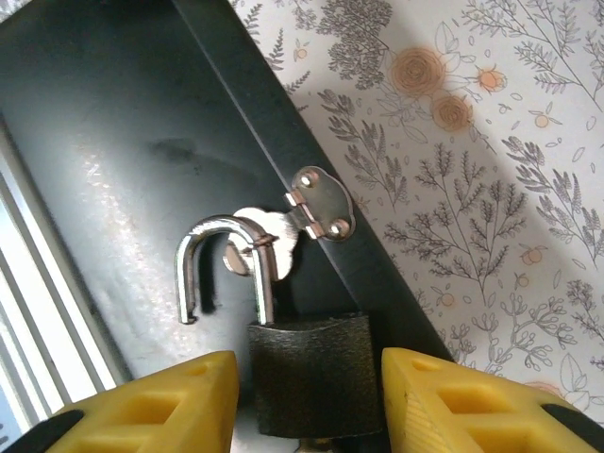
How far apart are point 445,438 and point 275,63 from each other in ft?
0.965

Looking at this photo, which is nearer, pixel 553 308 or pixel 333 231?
pixel 333 231

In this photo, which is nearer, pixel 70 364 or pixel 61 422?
pixel 61 422

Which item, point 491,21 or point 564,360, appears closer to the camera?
point 564,360

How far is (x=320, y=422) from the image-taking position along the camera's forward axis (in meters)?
0.088

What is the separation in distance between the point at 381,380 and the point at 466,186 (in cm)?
21.7

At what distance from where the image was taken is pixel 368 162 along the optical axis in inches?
11.08

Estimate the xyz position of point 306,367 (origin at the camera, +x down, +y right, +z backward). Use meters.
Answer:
(0.034, 0.000, -0.089)

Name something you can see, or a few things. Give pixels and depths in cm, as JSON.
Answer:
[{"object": "padlock", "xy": [310, 377], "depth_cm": 8.9}, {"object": "small silver hasp", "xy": [321, 209], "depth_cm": 10.2}]

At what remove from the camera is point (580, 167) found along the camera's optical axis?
0.866 feet

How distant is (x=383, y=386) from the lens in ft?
0.296

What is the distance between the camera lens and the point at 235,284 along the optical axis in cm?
11.0

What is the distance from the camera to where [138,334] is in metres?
0.116

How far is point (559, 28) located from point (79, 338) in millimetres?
441

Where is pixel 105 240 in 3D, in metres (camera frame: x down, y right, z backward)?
(0.005, -0.065, -0.119)

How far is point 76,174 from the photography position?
0.121 metres

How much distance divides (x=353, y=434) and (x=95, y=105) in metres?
0.124

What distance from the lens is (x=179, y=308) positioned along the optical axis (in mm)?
107
